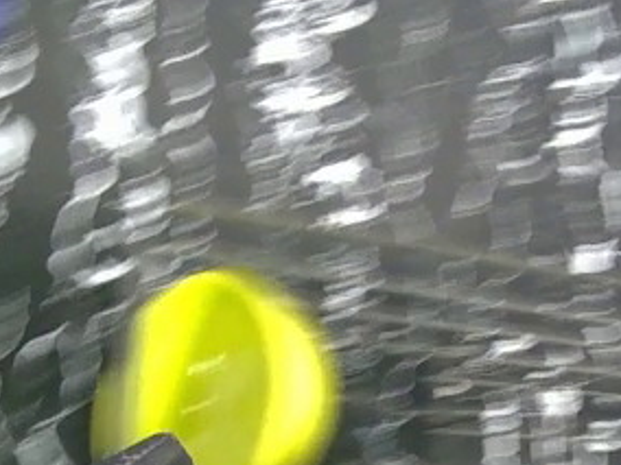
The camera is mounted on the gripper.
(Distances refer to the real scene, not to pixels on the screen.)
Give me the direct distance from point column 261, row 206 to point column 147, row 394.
Around 5.8 in
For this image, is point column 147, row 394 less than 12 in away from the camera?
Nope
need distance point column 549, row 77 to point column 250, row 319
Around 13.7 in
